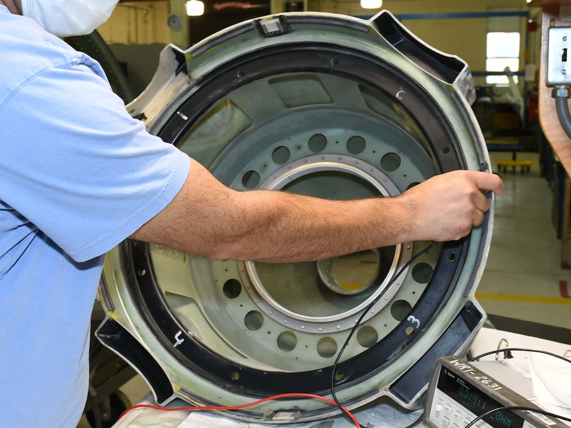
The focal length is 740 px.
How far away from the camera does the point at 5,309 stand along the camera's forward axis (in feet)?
3.32

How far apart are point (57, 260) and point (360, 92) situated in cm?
94

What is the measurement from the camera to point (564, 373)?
1311 millimetres

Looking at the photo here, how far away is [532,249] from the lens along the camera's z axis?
6856 millimetres

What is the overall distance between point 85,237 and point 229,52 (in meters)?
0.68

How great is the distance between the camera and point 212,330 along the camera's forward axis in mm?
1751

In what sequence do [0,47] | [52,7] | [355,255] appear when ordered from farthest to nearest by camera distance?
[355,255] → [52,7] → [0,47]

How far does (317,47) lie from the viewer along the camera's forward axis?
148 centimetres

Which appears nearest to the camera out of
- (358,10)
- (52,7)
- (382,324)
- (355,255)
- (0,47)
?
(0,47)

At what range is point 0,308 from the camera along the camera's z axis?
3.32ft

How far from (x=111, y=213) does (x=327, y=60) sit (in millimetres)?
668

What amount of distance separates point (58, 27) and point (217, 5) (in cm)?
1117

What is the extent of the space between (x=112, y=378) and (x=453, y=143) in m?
1.83

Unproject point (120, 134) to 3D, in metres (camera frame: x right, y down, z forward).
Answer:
(-0.22, -0.10, 0.96)

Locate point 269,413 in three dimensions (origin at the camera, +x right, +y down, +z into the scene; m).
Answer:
(-0.03, 0.39, 1.48)

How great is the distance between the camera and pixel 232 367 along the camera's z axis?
1.54m

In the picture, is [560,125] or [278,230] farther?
[560,125]

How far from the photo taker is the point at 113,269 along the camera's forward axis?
5.03 ft

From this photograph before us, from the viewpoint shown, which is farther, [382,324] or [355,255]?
[355,255]

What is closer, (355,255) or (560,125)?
(560,125)

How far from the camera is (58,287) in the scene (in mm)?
1062

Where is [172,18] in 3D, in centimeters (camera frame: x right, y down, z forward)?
(-117, -203, 757)

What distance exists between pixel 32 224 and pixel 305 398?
27.5 inches
